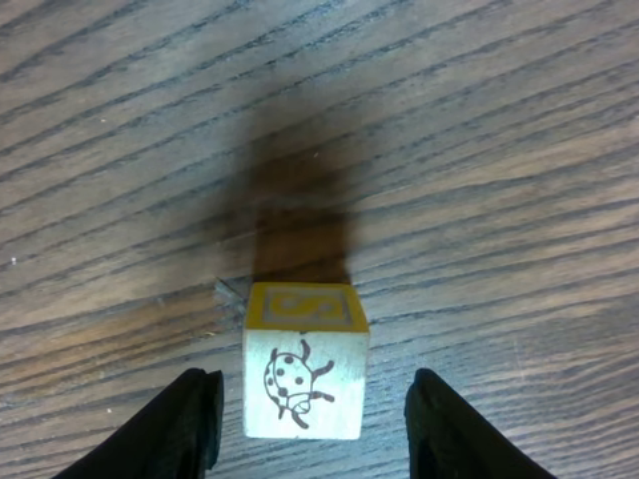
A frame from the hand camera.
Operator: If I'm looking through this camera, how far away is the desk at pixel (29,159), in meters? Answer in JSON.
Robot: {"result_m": 0.114}
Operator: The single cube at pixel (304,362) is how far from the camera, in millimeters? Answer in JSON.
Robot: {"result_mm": 101}
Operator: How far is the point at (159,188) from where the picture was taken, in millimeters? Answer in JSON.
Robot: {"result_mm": 119}
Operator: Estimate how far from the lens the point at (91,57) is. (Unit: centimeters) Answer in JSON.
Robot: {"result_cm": 10.8}
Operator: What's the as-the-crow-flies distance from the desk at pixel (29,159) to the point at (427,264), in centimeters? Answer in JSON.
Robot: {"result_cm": 11.7}
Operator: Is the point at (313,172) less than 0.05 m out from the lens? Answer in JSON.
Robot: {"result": false}
